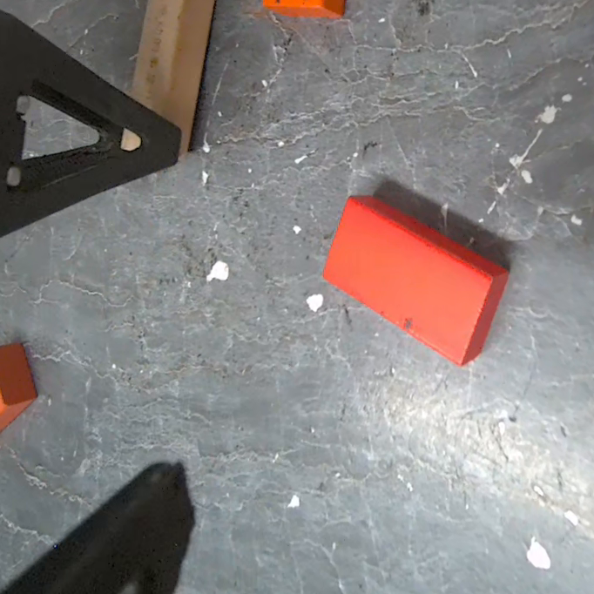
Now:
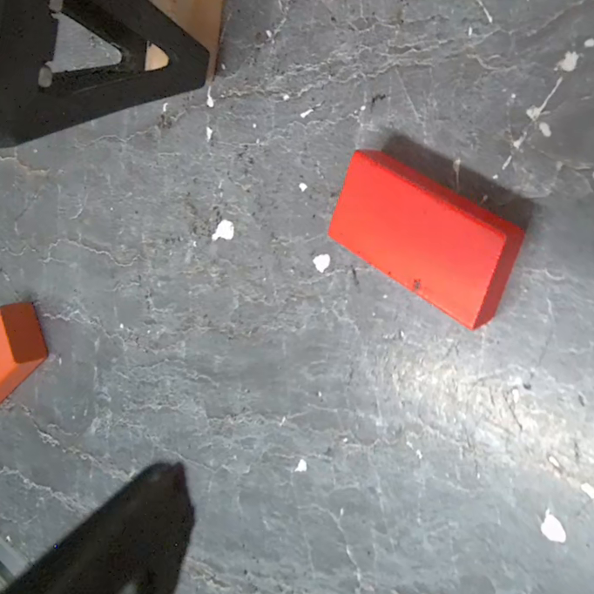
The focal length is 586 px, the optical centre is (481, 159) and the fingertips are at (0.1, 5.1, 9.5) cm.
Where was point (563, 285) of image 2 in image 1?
[545, 322]
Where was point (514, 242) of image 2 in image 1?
[499, 282]
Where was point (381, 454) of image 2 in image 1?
[372, 488]
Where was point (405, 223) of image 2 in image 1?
[395, 265]
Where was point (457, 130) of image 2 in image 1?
[445, 176]
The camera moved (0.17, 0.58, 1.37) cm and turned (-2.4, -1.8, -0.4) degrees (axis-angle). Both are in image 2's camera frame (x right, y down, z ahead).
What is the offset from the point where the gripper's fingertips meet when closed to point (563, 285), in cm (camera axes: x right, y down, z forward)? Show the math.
In image 1: (545, 322)
Lens distortion: small, but non-square pixels can throw off triangulation
Depth by eye ≈ 17.7 cm
Right of the camera ≈ 2.5 cm
Down from the camera ≈ 3.6 cm
From the fingertips = (right, down, depth) - fingertips = (2.5, 3.6, 17.7) - (0.1, 5.1, 9.5) = (2.4, -1.5, 8.2) cm
Between the fingers? no
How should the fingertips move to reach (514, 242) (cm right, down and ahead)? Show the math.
In image 1: (499, 282)
Lens distortion: small, but non-square pixels can throw off triangulation
Depth by eye ≈ 17.6 cm
Right of the camera ≈ 1.0 cm
Down from the camera ≈ 2.3 cm
From the fingertips = (right, down, depth) - fingertips = (1.0, 2.3, 17.6) - (0.1, 5.1, 9.5) = (0.9, -2.8, 8.1) cm
Between the fingers? no
